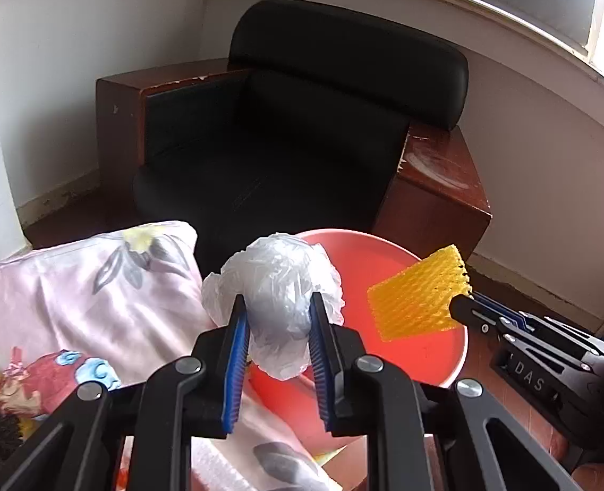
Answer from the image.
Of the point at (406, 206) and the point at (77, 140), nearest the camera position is the point at (406, 206).
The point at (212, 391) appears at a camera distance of 3 in.
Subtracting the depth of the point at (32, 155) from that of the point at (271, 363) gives -27 in.
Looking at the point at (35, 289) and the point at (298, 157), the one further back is the point at (298, 157).
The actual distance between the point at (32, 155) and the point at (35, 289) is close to 37 in.
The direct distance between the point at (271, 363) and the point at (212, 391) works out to 2 in.
